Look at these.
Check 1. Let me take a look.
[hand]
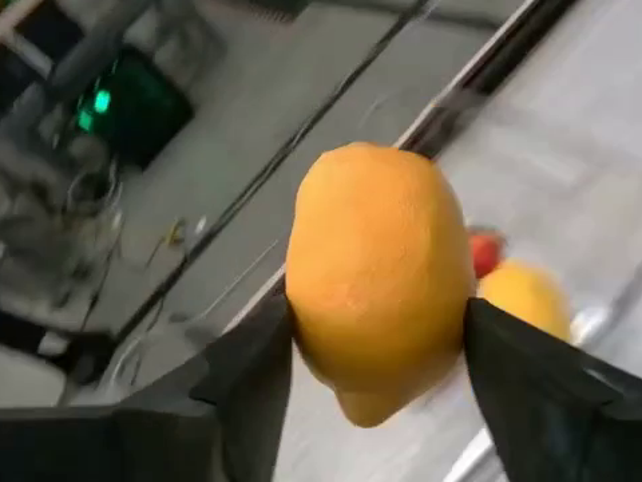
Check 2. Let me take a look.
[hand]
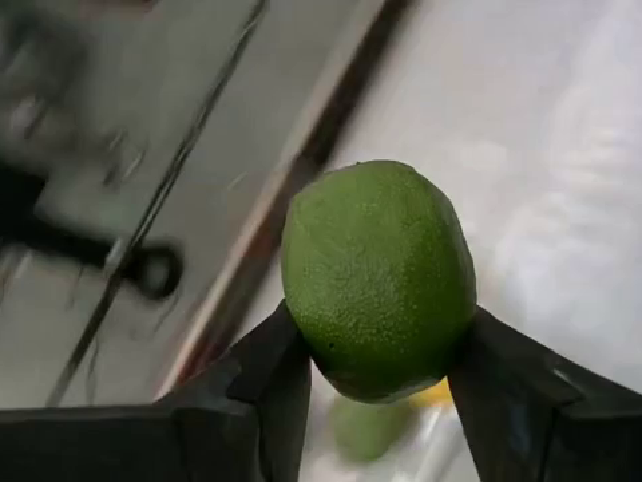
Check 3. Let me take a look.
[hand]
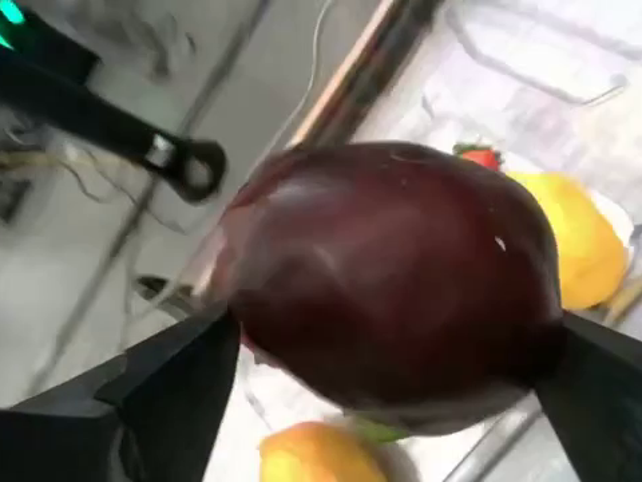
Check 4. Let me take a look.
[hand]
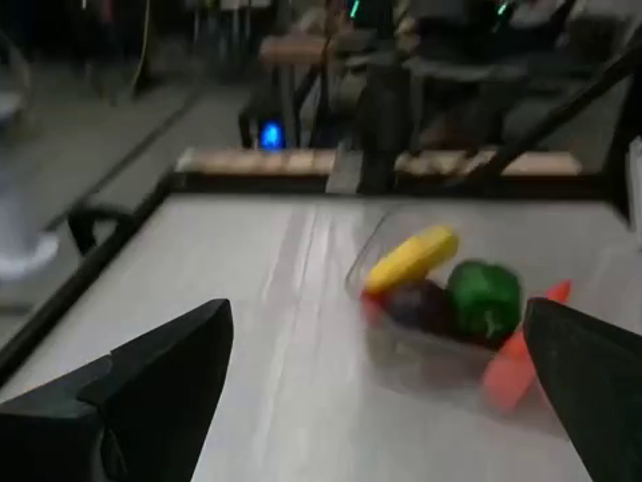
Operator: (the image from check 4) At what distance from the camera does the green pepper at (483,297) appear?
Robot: 0.4 meters or so.
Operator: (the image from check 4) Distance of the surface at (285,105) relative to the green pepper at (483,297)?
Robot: Close to 1.9 meters.
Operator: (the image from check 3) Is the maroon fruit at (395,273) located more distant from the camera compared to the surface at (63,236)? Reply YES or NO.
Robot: NO
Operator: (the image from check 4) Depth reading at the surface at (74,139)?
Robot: 3.4 meters from the camera.
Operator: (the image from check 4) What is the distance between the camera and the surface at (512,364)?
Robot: I'd estimate 0.3 meters.
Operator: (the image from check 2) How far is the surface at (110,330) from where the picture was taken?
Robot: Maybe 1.8 meters.
